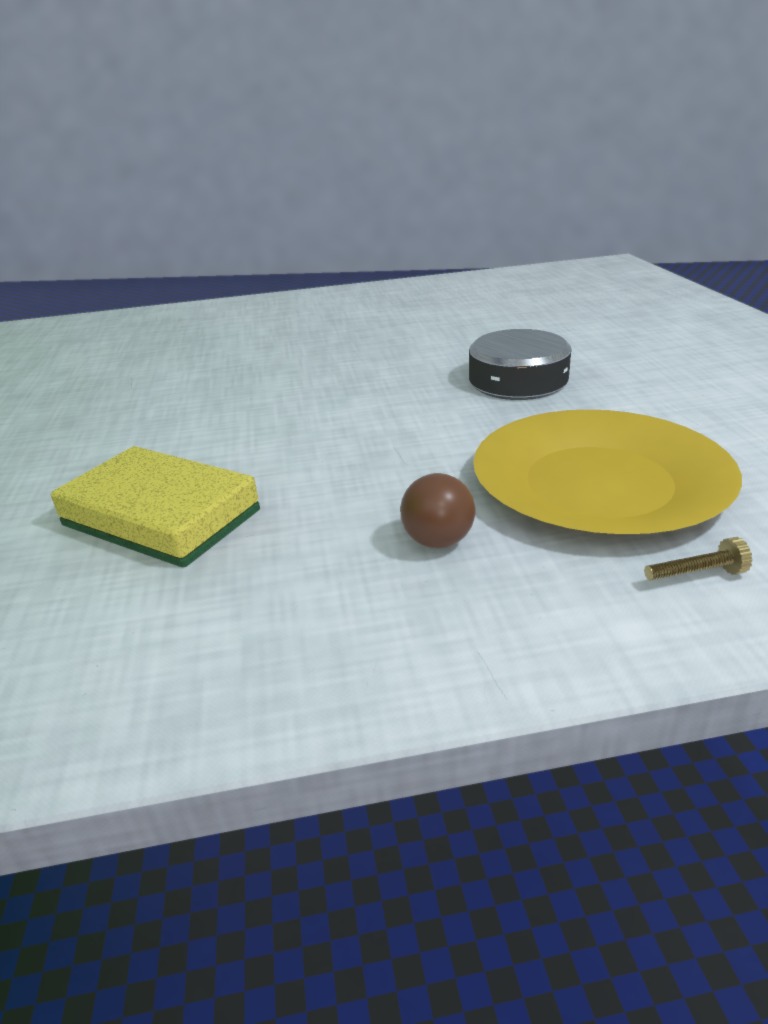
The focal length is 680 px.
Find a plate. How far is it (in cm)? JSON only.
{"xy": [607, 471], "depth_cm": 44.9}
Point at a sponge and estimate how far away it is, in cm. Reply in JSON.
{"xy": [157, 504], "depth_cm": 40.8}
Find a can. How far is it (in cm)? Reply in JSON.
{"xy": [519, 364], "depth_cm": 54.4}
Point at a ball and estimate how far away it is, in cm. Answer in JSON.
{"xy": [437, 510], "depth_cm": 36.8}
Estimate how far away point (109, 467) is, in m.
0.453
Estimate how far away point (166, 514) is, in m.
0.398
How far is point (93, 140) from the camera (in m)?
3.449
